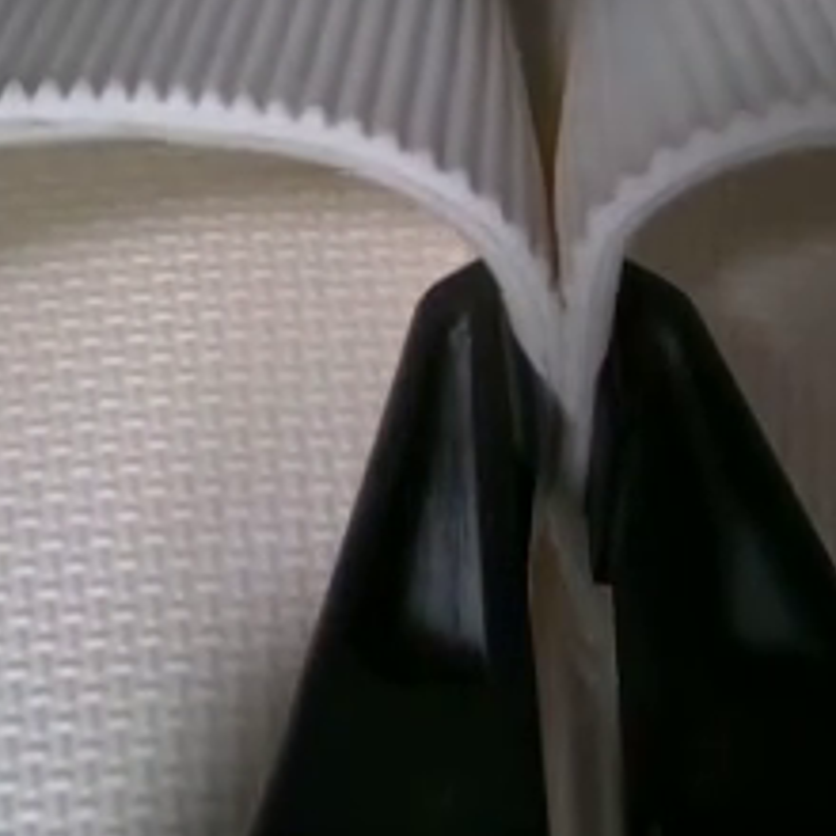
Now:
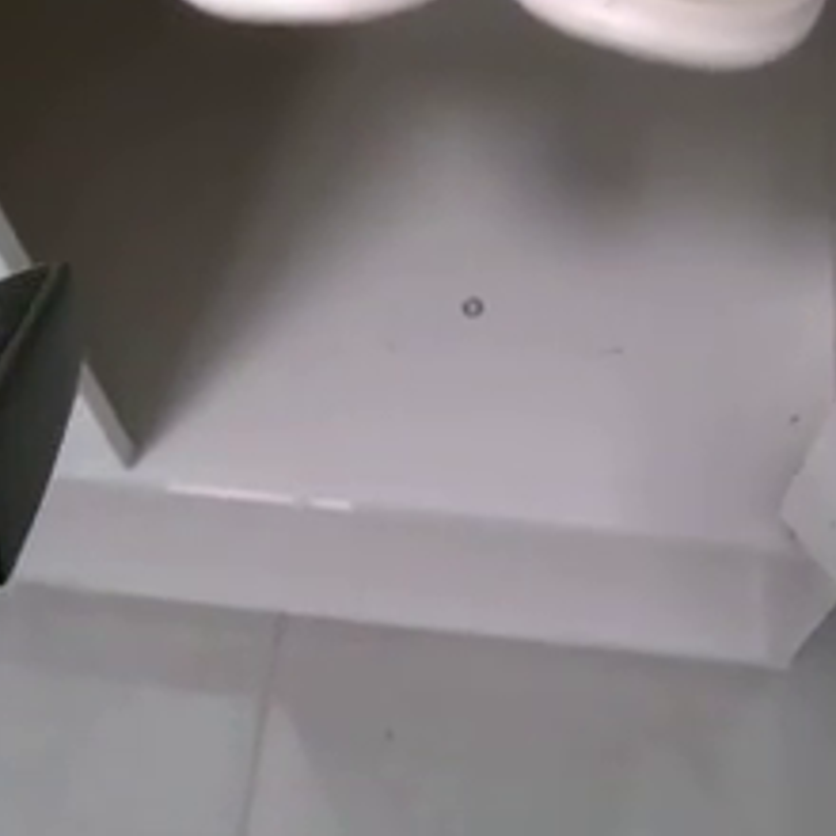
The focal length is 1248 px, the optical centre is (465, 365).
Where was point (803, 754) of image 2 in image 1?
out of view
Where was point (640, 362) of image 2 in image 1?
out of view
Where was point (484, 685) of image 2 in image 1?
out of view
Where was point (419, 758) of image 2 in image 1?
out of view
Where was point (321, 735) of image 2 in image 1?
out of view
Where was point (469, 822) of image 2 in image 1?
out of view
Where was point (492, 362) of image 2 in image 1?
out of view
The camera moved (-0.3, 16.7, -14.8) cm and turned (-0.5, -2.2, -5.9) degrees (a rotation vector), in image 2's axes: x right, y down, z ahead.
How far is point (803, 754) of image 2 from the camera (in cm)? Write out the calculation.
In image 1: out of view, so can't triangulate
Depth by eye ≈ 46.3 cm
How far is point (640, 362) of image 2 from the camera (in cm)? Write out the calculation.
In image 1: out of view, so can't triangulate
Depth by eye ≈ 41.3 cm
